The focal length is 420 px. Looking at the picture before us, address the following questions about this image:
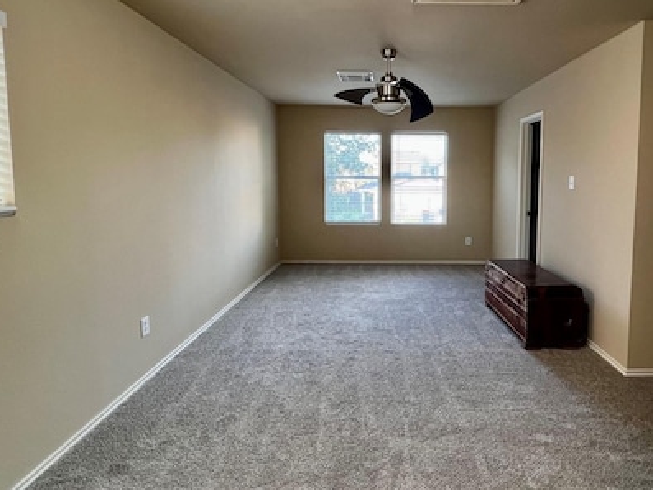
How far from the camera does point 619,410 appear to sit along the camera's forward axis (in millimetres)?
2359

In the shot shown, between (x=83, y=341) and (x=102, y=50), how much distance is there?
1.58 m

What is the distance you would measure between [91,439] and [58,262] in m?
0.94

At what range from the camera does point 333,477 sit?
202 cm

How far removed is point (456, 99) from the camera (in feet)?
17.7

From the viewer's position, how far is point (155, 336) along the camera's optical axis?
3.18 metres

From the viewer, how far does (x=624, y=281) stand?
108 inches

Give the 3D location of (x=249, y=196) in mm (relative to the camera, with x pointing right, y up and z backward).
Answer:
(-859, 601, -5122)

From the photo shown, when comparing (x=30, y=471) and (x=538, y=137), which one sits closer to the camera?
(x=30, y=471)

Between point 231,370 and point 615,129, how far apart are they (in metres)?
3.27

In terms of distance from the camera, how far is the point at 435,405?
2.55 m

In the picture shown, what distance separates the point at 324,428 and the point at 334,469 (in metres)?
0.34

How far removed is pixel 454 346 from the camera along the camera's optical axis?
11.1 feet

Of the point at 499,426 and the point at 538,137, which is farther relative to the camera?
the point at 538,137

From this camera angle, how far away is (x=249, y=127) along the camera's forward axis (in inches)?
199

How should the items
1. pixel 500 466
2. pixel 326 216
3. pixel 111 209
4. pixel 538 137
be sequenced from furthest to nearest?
pixel 326 216 → pixel 538 137 → pixel 111 209 → pixel 500 466

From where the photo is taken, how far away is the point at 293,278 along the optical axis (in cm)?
580

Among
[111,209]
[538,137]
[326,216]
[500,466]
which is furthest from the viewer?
[326,216]

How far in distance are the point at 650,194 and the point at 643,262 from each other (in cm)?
46

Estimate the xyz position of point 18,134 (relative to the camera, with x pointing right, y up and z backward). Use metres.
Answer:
(-1.29, 0.49, -1.97)

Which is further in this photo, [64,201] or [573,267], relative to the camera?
[573,267]

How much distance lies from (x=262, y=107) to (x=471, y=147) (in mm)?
3142

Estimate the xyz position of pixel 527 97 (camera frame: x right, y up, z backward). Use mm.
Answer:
(2395, 1749, -4571)
